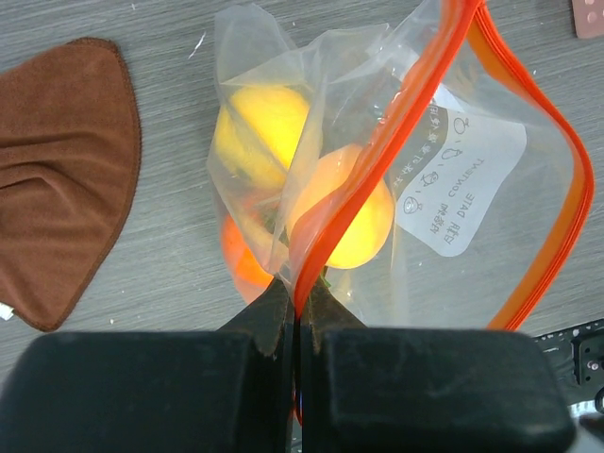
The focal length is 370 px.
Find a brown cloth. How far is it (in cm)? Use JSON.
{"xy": [70, 126], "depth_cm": 30.7}
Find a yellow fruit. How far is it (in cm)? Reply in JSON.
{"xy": [368, 231], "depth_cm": 23.9}
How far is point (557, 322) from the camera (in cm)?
42.6
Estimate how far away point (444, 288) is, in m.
0.396
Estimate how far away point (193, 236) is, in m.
0.349
